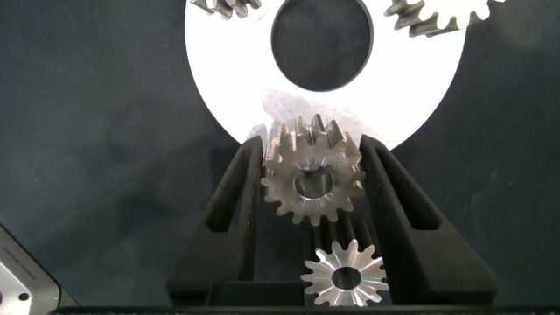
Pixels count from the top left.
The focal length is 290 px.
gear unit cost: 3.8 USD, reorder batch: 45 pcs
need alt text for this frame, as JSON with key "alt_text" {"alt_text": "Wrist camera view of black gripper fingers at a metal gear, with other gears and a white ring on a dark surface"}
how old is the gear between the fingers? Can't tell from a photo.
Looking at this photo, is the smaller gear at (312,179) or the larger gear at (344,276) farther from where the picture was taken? larger gear
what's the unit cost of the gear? 3.8 USD
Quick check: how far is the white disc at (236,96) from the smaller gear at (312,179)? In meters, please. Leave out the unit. 0.068
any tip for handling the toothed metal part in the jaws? Grip it squarely, avoid nicking the teeth.
